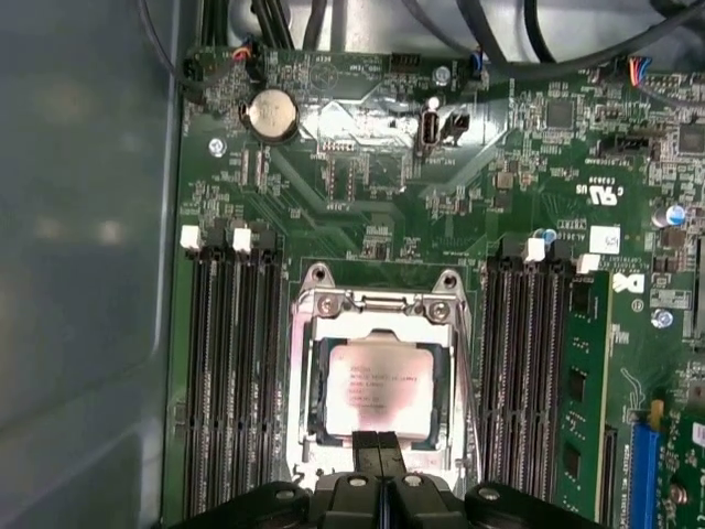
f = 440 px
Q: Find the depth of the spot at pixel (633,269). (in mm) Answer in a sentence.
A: From where the picture was taken, the spot at pixel (633,269) is about 187 mm away.
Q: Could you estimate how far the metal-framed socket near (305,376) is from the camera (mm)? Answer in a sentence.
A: Measured from the camera, the metal-framed socket near (305,376) is 184 mm away.
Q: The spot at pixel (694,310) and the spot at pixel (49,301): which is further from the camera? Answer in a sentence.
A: Between the spot at pixel (694,310) and the spot at pixel (49,301), the more distant from the lens is the spot at pixel (694,310).
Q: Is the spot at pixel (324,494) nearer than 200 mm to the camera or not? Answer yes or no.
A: yes
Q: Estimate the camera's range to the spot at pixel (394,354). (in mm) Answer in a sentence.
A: The distance from the camera to the spot at pixel (394,354) comes out to 179 mm.
